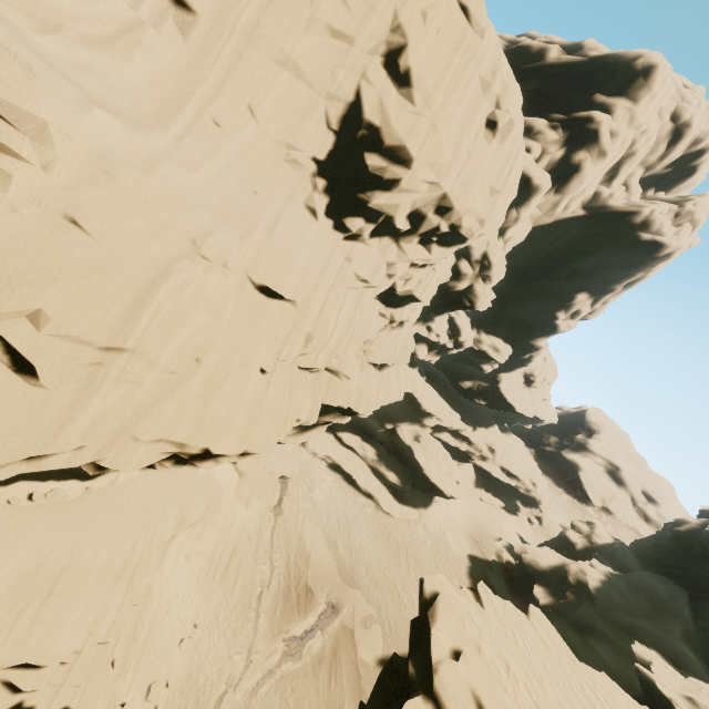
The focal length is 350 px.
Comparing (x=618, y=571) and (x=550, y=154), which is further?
(x=618, y=571)

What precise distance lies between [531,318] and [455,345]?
12406 millimetres

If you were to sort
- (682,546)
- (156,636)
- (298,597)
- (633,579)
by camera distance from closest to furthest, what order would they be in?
(156,636)
(298,597)
(633,579)
(682,546)

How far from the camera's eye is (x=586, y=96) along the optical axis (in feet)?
91.1

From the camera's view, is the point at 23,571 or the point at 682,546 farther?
the point at 682,546

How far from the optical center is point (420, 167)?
1375 cm

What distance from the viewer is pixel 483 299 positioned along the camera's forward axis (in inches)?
1043

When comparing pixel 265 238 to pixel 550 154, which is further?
pixel 550 154

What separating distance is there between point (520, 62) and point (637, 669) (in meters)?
42.3

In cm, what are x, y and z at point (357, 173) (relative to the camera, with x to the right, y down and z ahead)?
(11, -702, 1373)

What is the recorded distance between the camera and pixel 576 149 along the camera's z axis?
27.9 metres

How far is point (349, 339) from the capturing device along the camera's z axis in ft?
52.5

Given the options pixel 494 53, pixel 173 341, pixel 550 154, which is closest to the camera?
pixel 173 341

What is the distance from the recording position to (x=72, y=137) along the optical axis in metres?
5.45

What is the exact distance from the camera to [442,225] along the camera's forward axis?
15.8 metres

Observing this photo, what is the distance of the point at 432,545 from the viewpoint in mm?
33906

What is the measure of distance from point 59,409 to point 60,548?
55.7ft

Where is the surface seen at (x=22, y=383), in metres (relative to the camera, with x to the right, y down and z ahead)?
(-4.80, 0.42, 5.12)

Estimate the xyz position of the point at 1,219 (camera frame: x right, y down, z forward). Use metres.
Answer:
(-4.93, -1.88, 4.95)

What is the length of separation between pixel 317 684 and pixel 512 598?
63.0 feet

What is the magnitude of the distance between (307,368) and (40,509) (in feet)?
52.2

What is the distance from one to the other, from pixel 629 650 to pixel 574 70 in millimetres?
43024

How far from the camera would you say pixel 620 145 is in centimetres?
2938
